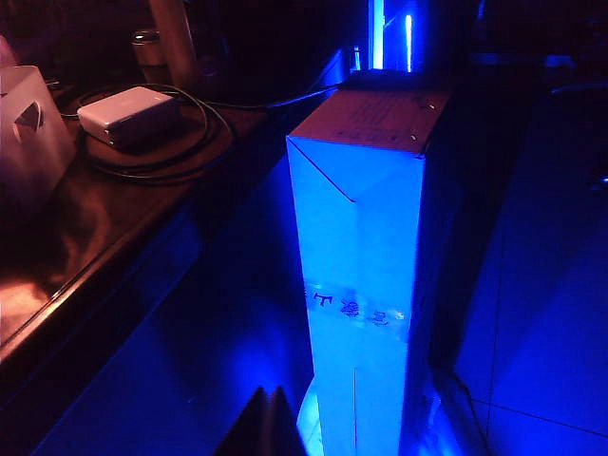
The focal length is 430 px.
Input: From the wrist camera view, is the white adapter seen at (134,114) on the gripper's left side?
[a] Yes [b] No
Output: a
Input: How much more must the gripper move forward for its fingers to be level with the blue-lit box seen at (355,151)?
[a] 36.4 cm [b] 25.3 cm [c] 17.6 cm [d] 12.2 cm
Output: b
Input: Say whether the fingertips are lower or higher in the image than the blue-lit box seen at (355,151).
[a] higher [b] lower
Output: b
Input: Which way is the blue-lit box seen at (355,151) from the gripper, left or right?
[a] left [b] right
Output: b
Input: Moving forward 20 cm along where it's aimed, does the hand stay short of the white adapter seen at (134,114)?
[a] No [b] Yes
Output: b
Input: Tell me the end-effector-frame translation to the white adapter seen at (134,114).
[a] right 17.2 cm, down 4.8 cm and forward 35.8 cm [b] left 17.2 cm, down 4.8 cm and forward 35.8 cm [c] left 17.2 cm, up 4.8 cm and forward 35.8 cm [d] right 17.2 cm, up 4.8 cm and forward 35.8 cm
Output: b
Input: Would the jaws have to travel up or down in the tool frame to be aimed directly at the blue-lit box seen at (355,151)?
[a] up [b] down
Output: b
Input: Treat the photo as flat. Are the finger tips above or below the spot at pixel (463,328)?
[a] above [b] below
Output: b
